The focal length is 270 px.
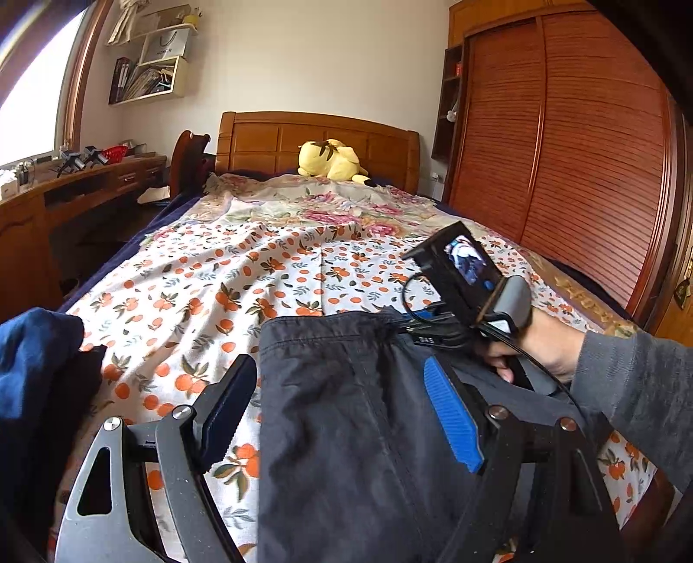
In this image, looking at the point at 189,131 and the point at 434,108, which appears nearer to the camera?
the point at 189,131

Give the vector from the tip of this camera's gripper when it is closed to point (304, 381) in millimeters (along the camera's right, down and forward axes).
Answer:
(-35, 55, 119)

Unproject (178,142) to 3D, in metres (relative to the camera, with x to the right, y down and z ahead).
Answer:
(-0.671, -0.614, 0.834)

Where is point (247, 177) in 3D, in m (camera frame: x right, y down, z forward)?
(-0.536, -0.656, 1.392)

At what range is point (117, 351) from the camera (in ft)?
0.86

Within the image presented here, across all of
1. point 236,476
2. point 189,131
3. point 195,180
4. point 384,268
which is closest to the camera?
point 236,476

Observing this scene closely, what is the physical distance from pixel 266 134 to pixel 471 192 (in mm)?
1350

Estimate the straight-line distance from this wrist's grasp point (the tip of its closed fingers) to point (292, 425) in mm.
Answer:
119

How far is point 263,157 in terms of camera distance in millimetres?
1534

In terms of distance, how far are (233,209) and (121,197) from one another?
80.3cm

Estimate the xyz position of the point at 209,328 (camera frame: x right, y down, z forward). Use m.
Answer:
(-0.177, 0.051, 0.330)

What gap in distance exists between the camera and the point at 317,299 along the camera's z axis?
1.485 feet

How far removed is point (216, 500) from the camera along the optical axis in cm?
14.4

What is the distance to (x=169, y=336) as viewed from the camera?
0.31 meters

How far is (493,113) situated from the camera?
42.50 inches

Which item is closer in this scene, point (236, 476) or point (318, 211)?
point (236, 476)

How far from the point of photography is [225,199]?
104.4 centimetres

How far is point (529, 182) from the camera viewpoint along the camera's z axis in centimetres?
93.7

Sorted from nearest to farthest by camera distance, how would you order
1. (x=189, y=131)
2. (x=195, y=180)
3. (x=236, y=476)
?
(x=236, y=476) < (x=189, y=131) < (x=195, y=180)

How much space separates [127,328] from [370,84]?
2035 millimetres

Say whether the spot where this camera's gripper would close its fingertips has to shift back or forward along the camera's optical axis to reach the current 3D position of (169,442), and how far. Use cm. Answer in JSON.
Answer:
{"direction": "back", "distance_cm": 7.3}

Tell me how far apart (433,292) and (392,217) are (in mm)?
629

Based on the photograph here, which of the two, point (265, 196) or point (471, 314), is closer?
point (471, 314)

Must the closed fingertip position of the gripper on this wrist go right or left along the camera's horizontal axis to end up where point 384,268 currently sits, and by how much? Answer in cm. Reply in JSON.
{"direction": "right", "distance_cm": 10.3}

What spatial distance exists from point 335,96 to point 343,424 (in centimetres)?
197.2

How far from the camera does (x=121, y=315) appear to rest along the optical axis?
322 mm

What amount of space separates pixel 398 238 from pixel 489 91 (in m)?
1.24
